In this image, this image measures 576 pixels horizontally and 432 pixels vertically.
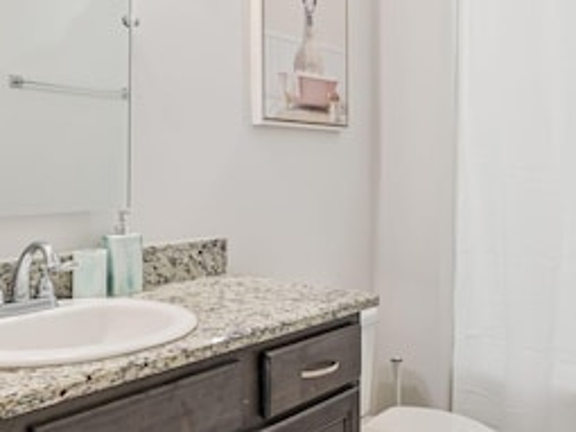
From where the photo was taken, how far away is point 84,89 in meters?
1.53

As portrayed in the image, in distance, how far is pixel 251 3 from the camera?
1.88 metres

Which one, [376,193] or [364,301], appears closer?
[364,301]

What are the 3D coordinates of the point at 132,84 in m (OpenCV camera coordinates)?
(-0.37, -0.32, 1.61)

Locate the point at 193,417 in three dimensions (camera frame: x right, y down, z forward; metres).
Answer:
(-0.15, 0.33, 1.14)

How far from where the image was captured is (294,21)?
2.00 meters

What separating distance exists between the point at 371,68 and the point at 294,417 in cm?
140

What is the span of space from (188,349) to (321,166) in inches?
45.8

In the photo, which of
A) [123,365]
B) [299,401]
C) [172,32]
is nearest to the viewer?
[123,365]

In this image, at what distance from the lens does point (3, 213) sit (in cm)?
142

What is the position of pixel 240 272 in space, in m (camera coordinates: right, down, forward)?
(-0.13, 0.16, 1.92)

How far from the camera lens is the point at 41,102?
148cm

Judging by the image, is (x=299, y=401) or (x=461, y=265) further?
(x=461, y=265)

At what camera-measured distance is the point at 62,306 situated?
4.57 ft

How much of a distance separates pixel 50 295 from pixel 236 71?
80cm

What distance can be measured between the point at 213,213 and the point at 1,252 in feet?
1.84

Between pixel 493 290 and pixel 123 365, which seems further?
pixel 493 290

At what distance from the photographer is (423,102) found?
2259 mm

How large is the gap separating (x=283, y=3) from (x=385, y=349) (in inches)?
49.4

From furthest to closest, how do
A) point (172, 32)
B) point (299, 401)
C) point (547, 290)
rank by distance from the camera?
point (547, 290), point (172, 32), point (299, 401)

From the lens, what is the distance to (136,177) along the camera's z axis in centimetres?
164

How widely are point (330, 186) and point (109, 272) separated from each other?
91 centimetres

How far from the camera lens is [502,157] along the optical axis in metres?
2.15
